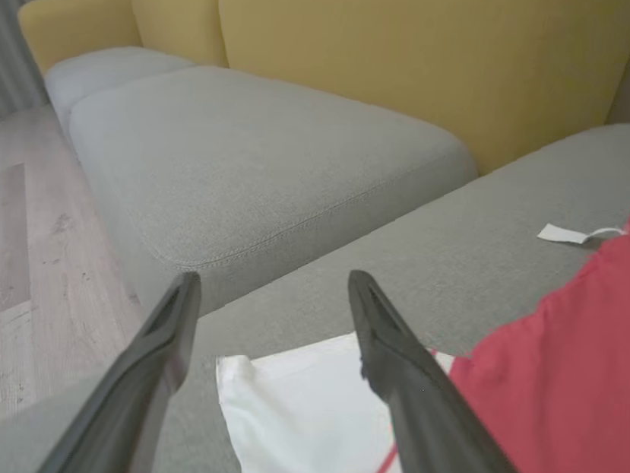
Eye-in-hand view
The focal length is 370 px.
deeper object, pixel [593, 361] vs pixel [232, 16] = Pixel [232, 16].
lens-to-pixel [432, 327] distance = 26.4 cm.
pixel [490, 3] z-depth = 58.7 cm.
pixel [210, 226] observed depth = 45.3 cm.
